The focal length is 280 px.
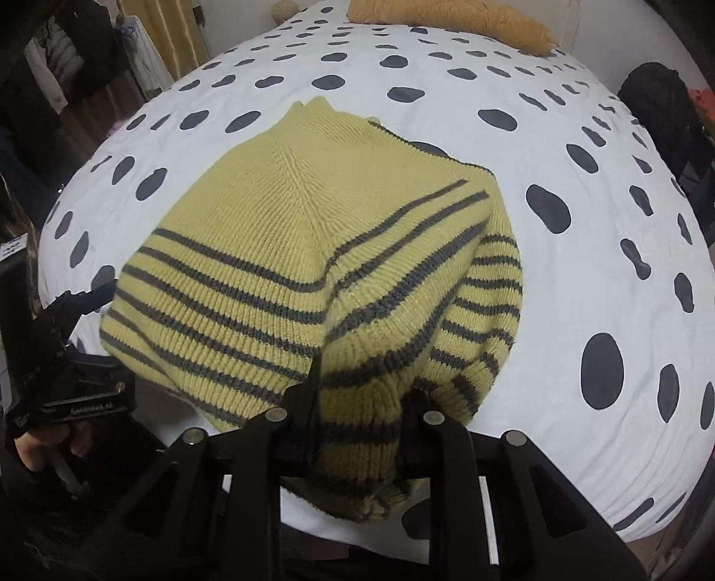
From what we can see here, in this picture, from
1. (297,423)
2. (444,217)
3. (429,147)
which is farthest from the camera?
(429,147)

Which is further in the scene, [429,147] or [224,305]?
[429,147]

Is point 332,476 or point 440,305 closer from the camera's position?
point 332,476

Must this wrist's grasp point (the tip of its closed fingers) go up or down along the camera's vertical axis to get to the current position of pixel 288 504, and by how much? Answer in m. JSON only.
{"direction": "down", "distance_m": 0.106}

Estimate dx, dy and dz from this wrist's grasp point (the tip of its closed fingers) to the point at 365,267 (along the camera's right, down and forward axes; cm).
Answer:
(0.4, -4.9, 0.2)

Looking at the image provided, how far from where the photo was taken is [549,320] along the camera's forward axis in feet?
0.569

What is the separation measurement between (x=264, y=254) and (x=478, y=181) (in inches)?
6.46

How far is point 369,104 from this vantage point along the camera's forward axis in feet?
1.027

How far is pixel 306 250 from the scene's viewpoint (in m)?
0.147

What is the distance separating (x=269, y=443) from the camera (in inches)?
2.69

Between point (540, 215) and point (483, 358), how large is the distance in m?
0.183

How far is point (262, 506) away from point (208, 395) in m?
0.086

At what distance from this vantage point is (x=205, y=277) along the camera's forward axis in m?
0.139

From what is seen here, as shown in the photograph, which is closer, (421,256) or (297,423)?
(297,423)

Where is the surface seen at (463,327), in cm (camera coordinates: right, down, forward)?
(5.8, 1.8, 14.0)

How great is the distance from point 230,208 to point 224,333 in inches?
3.45

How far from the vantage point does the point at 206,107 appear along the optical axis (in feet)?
1.224

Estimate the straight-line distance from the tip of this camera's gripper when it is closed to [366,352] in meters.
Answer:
0.029

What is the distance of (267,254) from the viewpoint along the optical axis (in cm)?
14.8

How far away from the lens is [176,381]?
0.389ft

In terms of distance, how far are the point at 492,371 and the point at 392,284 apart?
69mm

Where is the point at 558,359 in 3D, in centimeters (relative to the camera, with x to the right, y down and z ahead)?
(15.1, 4.9, 15.9)

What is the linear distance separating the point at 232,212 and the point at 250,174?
4.0 centimetres

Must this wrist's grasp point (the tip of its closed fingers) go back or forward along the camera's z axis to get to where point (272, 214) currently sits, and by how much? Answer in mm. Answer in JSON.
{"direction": "forward", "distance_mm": 32}

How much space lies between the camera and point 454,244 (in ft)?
0.484

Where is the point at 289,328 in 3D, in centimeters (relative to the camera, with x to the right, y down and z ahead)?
(-3.2, 1.7, 13.0)

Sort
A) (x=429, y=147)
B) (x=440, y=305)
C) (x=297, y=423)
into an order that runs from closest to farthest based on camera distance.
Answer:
(x=297, y=423), (x=440, y=305), (x=429, y=147)
